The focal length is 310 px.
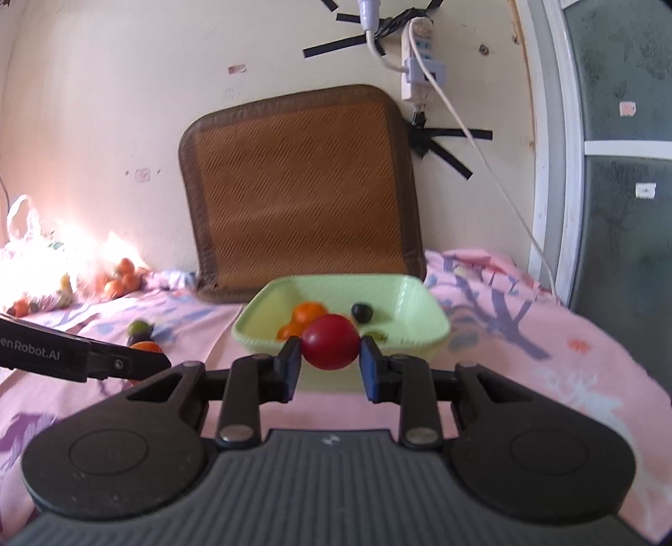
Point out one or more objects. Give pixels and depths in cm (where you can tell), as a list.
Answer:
- plastic bag (25,252)
- red tomato (331,347): 13.4 cm

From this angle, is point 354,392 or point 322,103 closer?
point 354,392

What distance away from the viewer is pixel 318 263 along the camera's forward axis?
20.56 inches

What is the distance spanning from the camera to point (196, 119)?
0.47m

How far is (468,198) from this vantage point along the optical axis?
0.51 metres

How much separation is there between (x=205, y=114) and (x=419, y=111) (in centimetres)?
37.0

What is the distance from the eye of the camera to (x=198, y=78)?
0.45 m

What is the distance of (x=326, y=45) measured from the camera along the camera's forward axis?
17.28 inches

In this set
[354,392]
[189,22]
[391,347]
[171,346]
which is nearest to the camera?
[391,347]

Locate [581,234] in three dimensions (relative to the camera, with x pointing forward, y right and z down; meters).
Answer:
(0.398, 0.423, -0.061)

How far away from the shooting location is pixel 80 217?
51.9 cm

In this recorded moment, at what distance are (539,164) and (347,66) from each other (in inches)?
15.54

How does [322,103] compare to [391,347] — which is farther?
[322,103]

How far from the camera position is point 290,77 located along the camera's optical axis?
456 mm

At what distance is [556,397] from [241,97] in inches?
23.32

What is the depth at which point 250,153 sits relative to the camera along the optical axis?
47.9 cm

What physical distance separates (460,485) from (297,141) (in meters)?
0.50

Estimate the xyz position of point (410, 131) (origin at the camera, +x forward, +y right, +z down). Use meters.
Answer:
(0.475, 0.135, -0.232)
